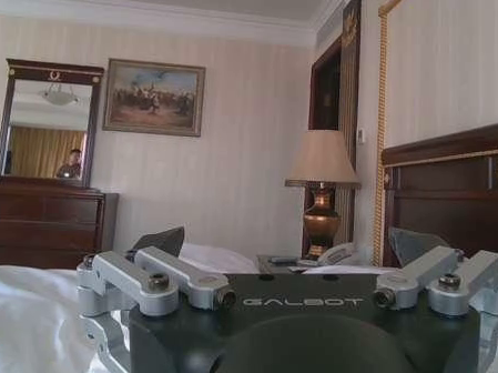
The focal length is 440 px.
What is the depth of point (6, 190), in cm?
295.1
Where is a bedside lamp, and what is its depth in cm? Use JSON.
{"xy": [322, 169], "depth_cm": 235.6}
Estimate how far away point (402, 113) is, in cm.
203.0
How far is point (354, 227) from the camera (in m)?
2.520
